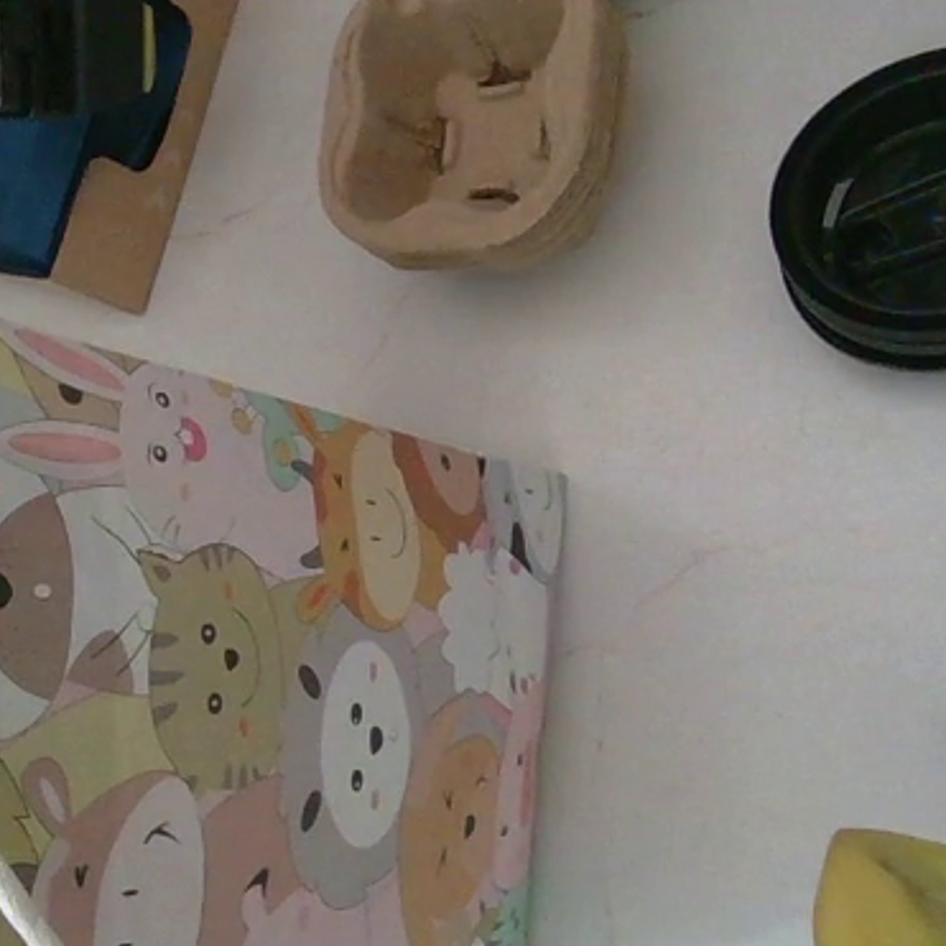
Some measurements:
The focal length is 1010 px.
To blur out the part of the cartoon-printed bag at x=205, y=636 for privacy, which half of the image can stay sharp, left or right?
[a] left [b] right
Answer: [b]
Which half of the photo, right or left, would you crop off to keep the part of the cartoon-printed bag at x=205, y=636?
[a] right [b] left
Answer: [a]
